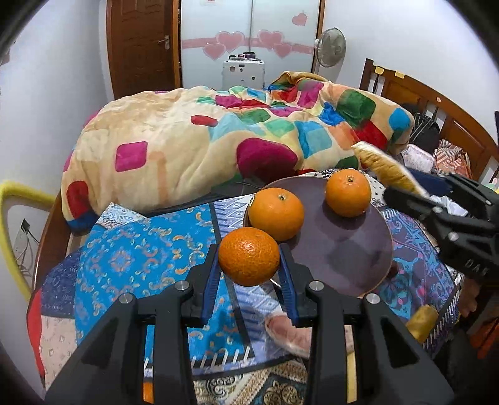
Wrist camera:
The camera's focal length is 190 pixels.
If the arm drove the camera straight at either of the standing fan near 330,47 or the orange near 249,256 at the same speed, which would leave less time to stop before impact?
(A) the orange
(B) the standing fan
(A) the orange
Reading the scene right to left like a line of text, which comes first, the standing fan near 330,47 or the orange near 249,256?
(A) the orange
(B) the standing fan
(B) the standing fan
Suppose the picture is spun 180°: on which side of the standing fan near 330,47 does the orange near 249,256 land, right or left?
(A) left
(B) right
(B) right
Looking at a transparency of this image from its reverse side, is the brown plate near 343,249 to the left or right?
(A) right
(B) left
(B) left
